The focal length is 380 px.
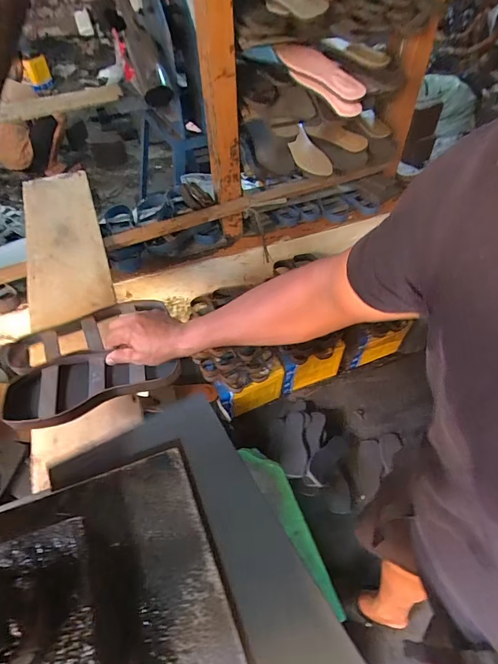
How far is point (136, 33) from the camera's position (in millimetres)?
1210

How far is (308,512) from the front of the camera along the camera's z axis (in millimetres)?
1223

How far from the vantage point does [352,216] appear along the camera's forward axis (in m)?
1.277

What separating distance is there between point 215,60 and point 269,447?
109.1 centimetres

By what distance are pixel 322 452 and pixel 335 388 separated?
0.339 meters

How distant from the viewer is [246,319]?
0.499m

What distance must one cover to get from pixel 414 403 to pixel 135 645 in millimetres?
1352

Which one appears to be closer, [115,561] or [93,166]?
[115,561]

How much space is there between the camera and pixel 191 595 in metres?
0.400

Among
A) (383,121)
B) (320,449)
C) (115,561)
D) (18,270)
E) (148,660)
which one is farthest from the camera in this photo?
(320,449)

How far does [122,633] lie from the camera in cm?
37.1

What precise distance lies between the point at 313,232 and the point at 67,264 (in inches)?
29.79

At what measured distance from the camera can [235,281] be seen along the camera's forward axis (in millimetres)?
1273

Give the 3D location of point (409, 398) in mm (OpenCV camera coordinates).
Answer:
(645, 266, 1487)

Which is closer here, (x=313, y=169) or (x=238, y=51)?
(x=238, y=51)

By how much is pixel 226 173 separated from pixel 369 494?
1123 millimetres

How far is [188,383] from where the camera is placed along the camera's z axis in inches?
48.21

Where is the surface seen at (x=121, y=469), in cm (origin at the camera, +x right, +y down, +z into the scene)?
(-16.2, 17.6, 48.2)

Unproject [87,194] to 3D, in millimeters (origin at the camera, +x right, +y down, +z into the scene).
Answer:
(-451, -386, 1070)

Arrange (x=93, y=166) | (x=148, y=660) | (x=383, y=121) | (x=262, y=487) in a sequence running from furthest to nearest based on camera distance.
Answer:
1. (x=93, y=166)
2. (x=383, y=121)
3. (x=262, y=487)
4. (x=148, y=660)

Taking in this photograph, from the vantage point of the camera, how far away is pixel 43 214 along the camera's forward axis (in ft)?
3.281

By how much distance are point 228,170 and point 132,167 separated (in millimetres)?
1570

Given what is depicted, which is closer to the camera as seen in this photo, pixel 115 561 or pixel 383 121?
pixel 115 561
